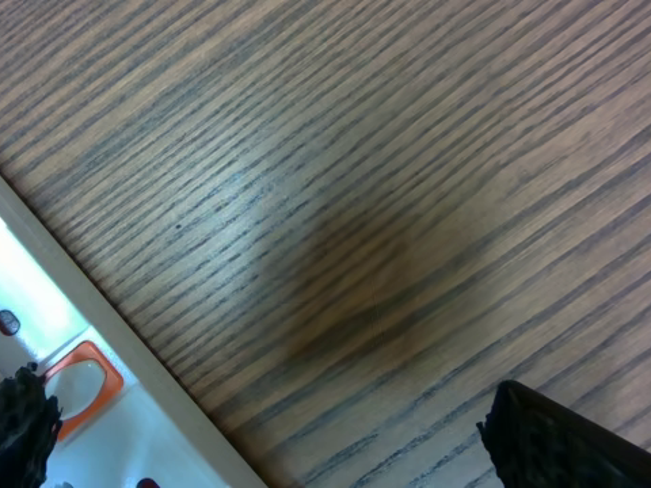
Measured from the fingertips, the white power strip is 4cm away.
